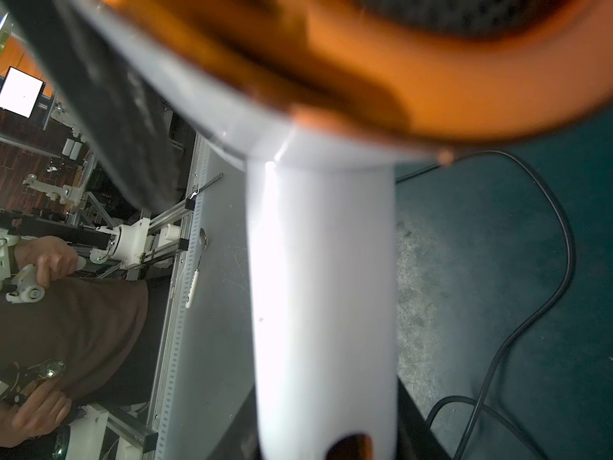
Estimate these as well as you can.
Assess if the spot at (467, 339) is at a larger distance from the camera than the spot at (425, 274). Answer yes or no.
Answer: No
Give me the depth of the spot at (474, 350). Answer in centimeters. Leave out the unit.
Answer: 25.0
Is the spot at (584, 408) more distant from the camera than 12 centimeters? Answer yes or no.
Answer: Yes
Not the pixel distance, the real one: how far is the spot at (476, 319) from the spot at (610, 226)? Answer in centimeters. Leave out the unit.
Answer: 13.4
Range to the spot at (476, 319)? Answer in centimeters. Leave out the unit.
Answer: 25.5
